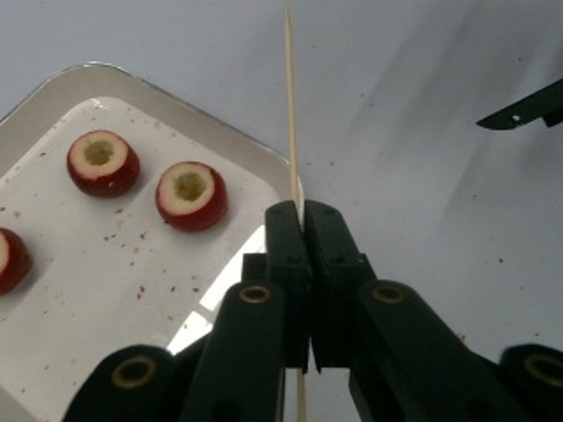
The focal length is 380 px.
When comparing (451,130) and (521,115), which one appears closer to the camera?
(521,115)

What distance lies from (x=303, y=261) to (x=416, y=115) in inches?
5.93

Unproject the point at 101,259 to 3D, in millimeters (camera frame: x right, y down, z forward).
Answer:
(-81, 22, 166)

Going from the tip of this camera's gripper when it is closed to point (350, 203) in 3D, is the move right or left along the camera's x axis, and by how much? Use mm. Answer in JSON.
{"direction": "right", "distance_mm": 29}

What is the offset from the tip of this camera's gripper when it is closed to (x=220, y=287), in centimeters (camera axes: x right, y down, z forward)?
(-2.9, 2.5, 4.8)

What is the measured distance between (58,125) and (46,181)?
3.4 centimetres

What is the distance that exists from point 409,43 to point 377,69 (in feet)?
0.090

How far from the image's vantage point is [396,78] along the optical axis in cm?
21.0

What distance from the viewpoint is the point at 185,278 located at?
163 mm

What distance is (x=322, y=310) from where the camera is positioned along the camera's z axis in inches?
3.04

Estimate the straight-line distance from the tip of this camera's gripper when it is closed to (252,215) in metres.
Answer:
0.064

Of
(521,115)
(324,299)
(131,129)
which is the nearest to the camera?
(324,299)

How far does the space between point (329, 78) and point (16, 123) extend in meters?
0.163

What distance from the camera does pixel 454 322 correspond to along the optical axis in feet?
0.524

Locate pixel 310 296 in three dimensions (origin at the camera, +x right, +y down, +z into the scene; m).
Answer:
(0.006, 0.019, 0.084)

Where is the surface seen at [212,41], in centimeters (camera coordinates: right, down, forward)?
(-4.1, -10.0, 22.2)

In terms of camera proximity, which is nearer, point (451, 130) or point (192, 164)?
point (192, 164)

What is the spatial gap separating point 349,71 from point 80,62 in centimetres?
15.6

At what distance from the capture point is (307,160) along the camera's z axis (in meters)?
0.190

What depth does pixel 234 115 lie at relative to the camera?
201 millimetres

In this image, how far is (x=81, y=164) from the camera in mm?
162

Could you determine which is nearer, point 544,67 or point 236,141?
point 236,141

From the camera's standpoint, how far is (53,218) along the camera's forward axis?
17.4 cm

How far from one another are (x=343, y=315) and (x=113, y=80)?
179 mm

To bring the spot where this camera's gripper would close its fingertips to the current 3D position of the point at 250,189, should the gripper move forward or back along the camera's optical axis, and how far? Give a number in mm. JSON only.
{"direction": "forward", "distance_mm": 67}

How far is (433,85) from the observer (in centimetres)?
20.8

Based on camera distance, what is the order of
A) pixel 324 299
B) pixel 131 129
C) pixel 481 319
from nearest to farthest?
pixel 324 299, pixel 481 319, pixel 131 129
